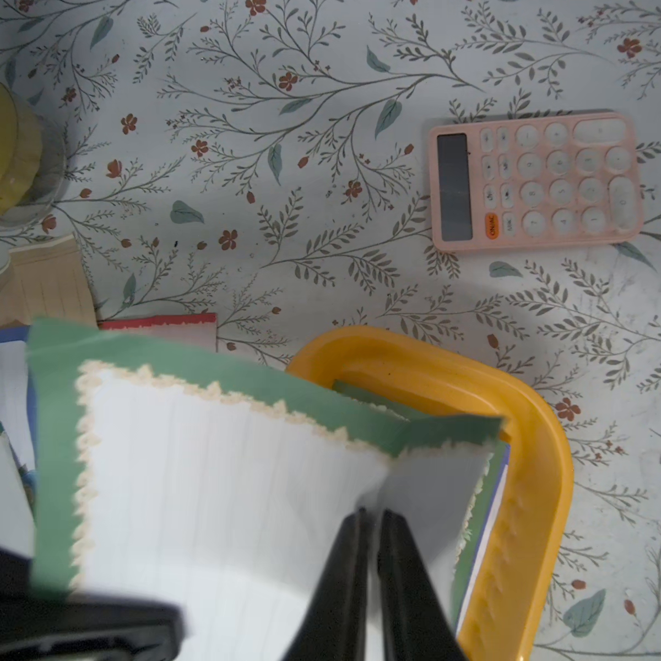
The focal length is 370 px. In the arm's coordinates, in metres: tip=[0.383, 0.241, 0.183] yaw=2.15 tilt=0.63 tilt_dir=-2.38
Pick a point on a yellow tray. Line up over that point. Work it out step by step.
Yellow tray: at (513, 602)
Going straight down, the gripper lands at: (381, 536)
Gap right in the image ≈ 0.056 m
Gap up in the image ≈ -0.070 m
Image right, in the arm's axes = (cos(yaw), sin(yaw)) = (cos(2.15), sin(2.15)) = (-0.547, 0.837)
Image up, in the arm's axes = (-sin(yaw), cos(yaw)) = (-0.837, -0.547)
Move = gap right × image right + gap up × image up = 0.056 × (-0.547, 0.837) + (-0.070) × (-0.837, -0.547) = (0.028, 0.085) m
Goal = tip + move = (0.383, 0.241) + (0.028, 0.085) = (0.411, 0.326) m
Length of the move = √(0.028² + 0.085²) = 0.089 m
Lined up before moving (within 0.02 m)? 0.089 ≥ 0.02, so no
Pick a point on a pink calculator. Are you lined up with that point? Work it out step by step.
Pink calculator: at (531, 182)
Going straight down, the gripper lands at: (381, 536)
Gap right in the image ≈ 0.084 m
Gap up in the image ≈ 0.167 m
Image right, in the arm's axes = (cos(yaw), sin(yaw)) = (cos(2.15), sin(2.15)) = (-0.547, 0.837)
Image up, in the arm's axes = (-sin(yaw), cos(yaw)) = (-0.837, -0.547)
Move = gap right × image right + gap up × image up = 0.084 × (-0.547, 0.837) + 0.167 × (-0.837, -0.547) = (-0.186, -0.021) m
Goal = tip + move = (0.383, 0.241) + (-0.186, -0.021) = (0.197, 0.220) m
Length of the move = √((-0.186)² + (-0.021)²) = 0.187 m
Lined up (within 0.02 m)? 0.187 ≥ 0.02, so no
